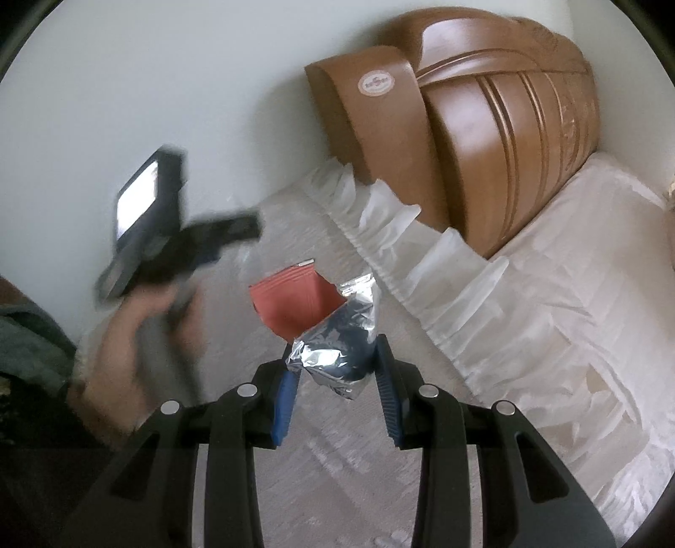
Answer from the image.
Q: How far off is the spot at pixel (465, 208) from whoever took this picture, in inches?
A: 15.8 in.
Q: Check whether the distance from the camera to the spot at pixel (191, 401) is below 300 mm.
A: Yep.
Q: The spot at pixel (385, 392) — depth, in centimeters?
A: 8.9 cm.
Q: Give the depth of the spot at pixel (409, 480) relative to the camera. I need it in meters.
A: 0.136 m.
